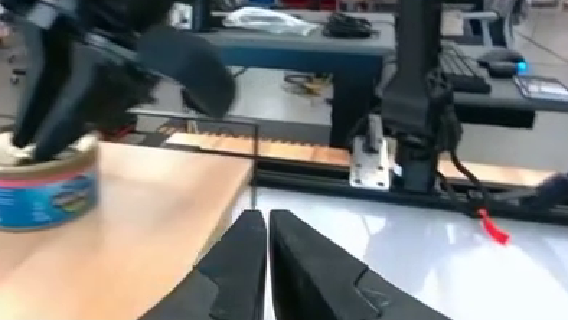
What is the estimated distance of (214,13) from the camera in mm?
1095

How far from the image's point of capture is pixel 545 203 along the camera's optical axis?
609mm

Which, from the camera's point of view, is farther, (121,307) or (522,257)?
(522,257)

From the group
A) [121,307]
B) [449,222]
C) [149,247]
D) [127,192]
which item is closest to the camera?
[121,307]

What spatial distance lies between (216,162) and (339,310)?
32.3cm

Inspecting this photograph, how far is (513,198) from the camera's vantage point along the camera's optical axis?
62.6cm

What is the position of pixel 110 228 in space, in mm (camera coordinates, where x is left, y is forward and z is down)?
(107, 277, 42)

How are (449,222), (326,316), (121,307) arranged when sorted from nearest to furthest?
1. (326,316)
2. (121,307)
3. (449,222)

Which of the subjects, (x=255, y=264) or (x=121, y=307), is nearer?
(x=255, y=264)

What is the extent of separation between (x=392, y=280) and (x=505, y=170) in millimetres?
345

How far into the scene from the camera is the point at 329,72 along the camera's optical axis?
0.989m

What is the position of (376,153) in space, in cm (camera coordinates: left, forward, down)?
(-13.7, 73.1, -1.0)

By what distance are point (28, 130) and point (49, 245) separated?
2.95 inches

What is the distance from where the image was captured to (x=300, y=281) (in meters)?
0.077

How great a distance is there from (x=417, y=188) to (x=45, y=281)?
19.83 inches

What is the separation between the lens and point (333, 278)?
0.239 ft

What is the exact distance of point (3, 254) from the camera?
24.6cm

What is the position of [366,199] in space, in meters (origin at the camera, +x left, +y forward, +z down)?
(-0.108, 0.645, 0.052)

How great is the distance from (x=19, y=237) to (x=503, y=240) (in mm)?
516

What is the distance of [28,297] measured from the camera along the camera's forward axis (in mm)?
218

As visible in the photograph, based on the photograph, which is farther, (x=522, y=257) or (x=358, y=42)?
(x=358, y=42)

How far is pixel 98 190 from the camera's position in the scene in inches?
12.15

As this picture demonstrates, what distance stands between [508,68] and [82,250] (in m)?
1.047
